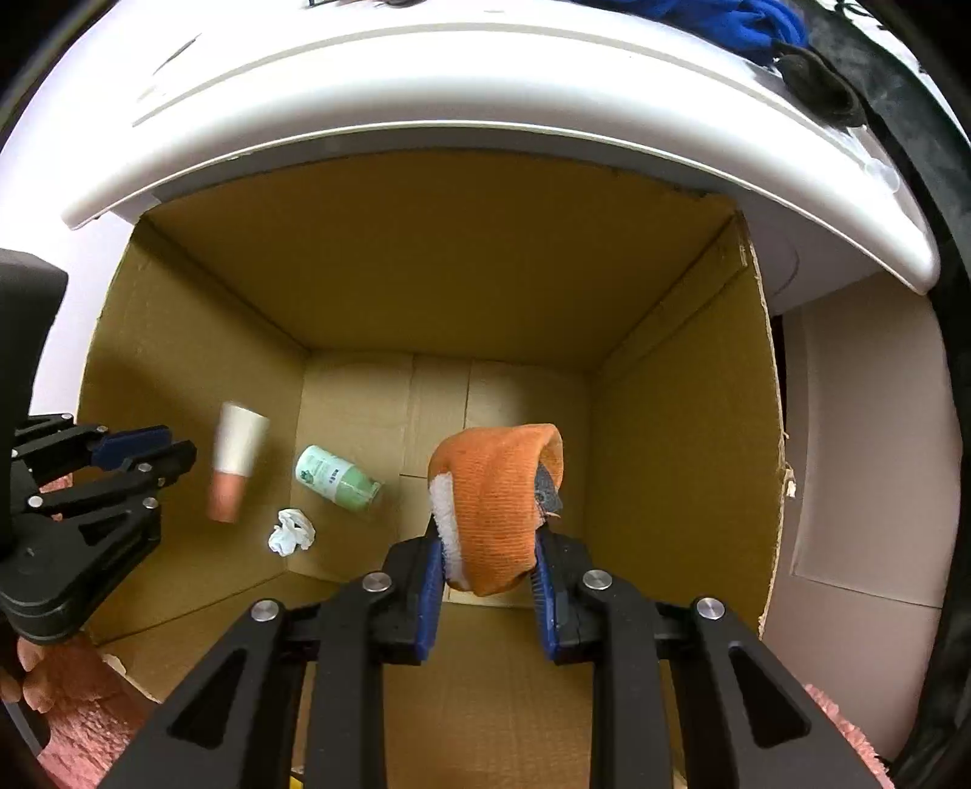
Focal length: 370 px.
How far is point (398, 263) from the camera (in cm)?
21.7
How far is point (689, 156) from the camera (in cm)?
9.2
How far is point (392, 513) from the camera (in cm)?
38.2
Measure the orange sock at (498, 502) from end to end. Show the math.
Real span ≈ 4.7 cm
Edge pixels: (493, 427), (504, 592)
Span in the image = √((504 - 493)² + (592 - 427)²) = 165 px
